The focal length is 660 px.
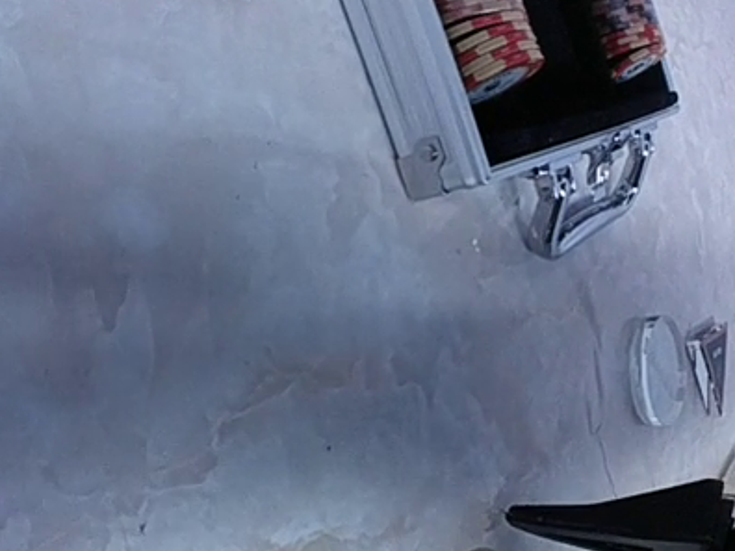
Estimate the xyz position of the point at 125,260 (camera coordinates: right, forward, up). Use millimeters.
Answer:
(-57, 148, 4)

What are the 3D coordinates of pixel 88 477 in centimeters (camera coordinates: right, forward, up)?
(-6.3, 13.4, -4.4)

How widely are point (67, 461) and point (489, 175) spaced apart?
0.14m

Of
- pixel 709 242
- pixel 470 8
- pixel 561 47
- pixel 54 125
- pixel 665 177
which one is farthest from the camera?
pixel 709 242

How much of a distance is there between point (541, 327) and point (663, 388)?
0.12 meters

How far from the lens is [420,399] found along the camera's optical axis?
208 millimetres

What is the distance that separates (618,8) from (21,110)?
27.0 cm

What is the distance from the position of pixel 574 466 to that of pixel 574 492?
1.2 cm

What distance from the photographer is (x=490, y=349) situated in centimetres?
23.7

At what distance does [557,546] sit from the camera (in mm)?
257

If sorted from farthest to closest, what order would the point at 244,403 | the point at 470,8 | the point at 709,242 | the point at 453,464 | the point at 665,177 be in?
the point at 709,242 > the point at 665,177 > the point at 453,464 > the point at 470,8 > the point at 244,403

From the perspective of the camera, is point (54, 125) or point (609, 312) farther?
point (609, 312)

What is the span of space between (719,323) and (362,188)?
347mm

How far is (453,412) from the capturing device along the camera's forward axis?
0.22m

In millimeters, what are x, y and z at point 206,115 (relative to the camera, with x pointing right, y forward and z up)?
(-42, 167, 43)

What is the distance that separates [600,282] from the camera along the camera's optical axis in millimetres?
302

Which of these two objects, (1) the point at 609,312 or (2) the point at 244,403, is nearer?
(2) the point at 244,403

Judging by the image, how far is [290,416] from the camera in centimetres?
17.4

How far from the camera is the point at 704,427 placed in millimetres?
391

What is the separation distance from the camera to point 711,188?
1.489ft

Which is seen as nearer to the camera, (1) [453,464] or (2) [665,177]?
(1) [453,464]

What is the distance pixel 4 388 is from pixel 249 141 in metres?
0.09

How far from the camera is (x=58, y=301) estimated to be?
0.14m
